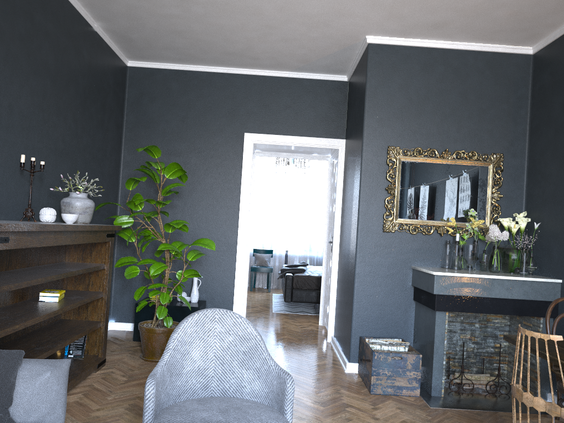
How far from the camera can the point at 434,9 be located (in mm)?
3788

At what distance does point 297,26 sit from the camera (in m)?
4.26

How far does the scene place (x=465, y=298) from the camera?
3785 mm

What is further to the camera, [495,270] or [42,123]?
[495,270]

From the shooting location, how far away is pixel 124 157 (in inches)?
215

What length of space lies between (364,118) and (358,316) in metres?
1.78

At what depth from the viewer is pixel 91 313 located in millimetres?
4048

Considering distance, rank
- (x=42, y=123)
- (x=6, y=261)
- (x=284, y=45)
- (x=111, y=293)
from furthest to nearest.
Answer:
1. (x=111, y=293)
2. (x=284, y=45)
3. (x=42, y=123)
4. (x=6, y=261)

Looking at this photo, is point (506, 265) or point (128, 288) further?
point (128, 288)

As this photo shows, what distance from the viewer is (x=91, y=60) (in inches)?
175

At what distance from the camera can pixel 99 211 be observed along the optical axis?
194 inches

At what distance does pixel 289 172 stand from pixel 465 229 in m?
6.02

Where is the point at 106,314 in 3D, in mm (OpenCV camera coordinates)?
(-1444, 786, 4021)

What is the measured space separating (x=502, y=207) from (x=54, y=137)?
3.84m

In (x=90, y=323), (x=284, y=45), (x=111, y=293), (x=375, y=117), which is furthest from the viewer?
(x=111, y=293)

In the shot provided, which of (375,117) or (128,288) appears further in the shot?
(128,288)

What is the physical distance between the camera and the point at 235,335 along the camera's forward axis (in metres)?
2.38

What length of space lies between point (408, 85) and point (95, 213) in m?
3.21

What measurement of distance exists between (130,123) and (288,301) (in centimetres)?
339

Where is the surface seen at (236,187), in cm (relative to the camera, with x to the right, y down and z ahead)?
(-51, -36, 549)

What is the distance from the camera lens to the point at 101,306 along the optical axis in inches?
159

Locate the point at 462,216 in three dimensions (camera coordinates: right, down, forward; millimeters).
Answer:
(1617, -28, 4366)

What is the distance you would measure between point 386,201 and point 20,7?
123 inches
